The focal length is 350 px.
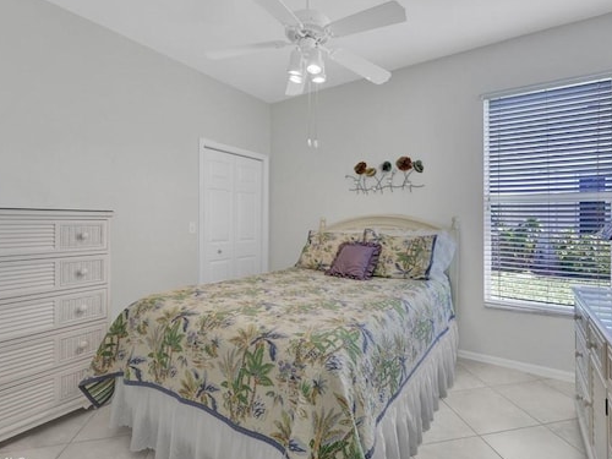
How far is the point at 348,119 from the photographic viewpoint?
369 centimetres

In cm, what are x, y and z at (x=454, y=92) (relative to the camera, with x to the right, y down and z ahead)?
(134, -123, 302)

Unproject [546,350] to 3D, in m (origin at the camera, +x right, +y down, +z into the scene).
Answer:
(1.89, 0.95, 2.64)

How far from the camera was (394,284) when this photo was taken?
2.49 metres

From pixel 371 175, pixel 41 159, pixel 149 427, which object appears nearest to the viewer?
pixel 149 427

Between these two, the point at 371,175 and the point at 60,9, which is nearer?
the point at 60,9

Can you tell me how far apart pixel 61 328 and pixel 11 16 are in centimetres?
198

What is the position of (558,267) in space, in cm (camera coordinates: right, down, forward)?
(197, 29, 259)

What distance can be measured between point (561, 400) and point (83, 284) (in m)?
3.21

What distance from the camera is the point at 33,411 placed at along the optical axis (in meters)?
2.15

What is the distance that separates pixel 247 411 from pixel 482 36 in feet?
10.1

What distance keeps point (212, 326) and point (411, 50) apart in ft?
8.94

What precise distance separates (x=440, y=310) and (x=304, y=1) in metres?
2.35

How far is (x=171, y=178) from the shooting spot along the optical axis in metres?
3.32

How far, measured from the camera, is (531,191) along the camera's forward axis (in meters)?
2.69

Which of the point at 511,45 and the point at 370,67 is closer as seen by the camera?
the point at 370,67

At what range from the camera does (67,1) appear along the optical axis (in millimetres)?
2479

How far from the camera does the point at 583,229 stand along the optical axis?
2.48m

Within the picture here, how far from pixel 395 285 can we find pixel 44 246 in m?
2.18

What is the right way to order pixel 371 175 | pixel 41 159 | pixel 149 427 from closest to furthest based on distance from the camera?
pixel 149 427
pixel 41 159
pixel 371 175

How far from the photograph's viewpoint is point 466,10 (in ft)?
7.68

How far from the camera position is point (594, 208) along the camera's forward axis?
2.43 m

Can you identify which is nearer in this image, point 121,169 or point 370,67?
point 370,67
